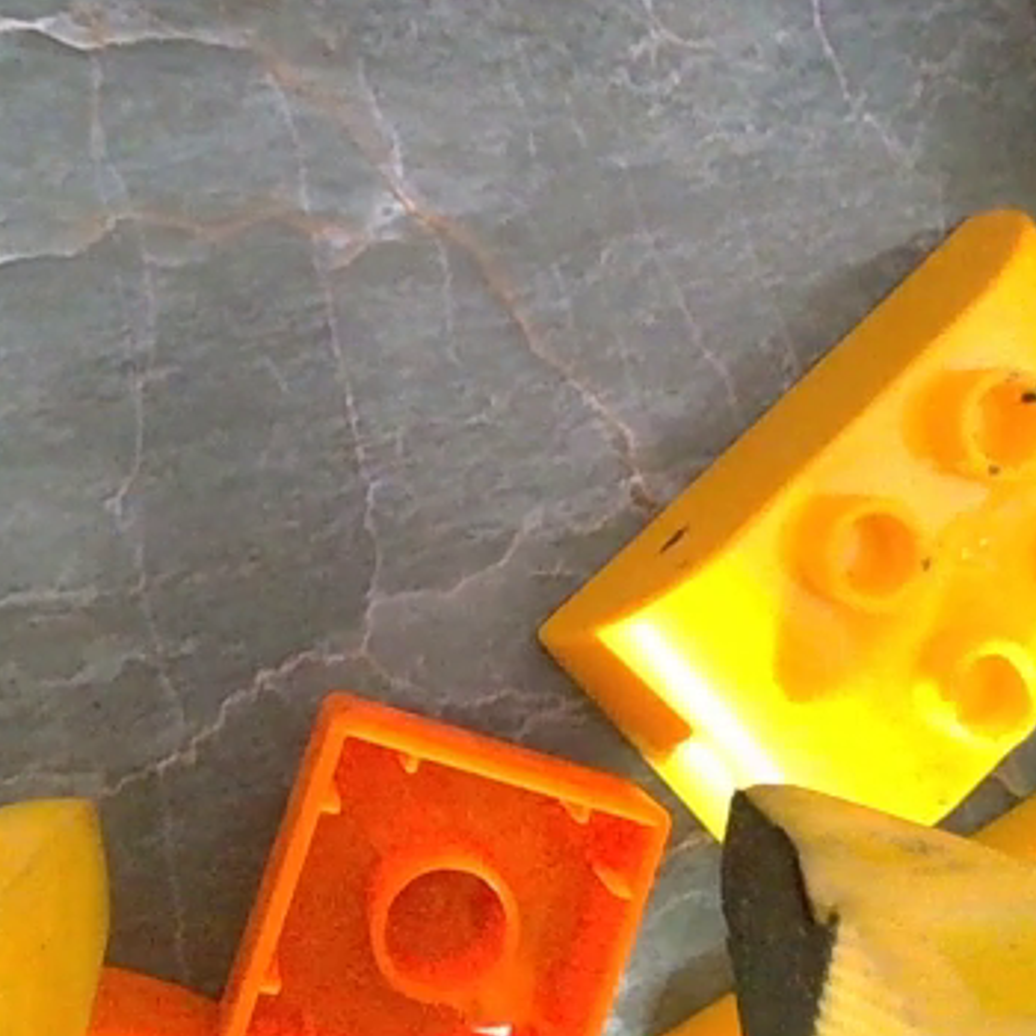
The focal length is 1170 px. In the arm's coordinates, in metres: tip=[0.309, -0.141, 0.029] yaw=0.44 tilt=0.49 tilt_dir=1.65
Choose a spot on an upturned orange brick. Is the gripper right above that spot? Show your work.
Upturned orange brick: pixel (454, 907)
Going straight down, the gripper lands at: (392, 822)
Error right in the picture ~ 0.006 m
Error up in the picture ~ -0.009 m
Picture right, in the arm's axes = (cos(yaw), sin(yaw)) = (cos(0.44), sin(0.44)) = (0.905, 0.426)
Picture up, in the arm's axes = (-sin(yaw), cos(yaw)) = (-0.426, 0.905)
Move = error right * picture right + error up * picture up = 0.006 * (0.905, 0.426) + (-0.009) * (-0.426, 0.905) = (0.009, -0.006) m
Target = tip + move = (0.309, -0.141) + (0.009, -0.006) = (0.318, -0.147) m
Distance to move = sqrt(0.009**2 + (-0.006)**2) = 0.011 m
Lined up (within 0.02 m)? 0.011 < 0.02, so yes
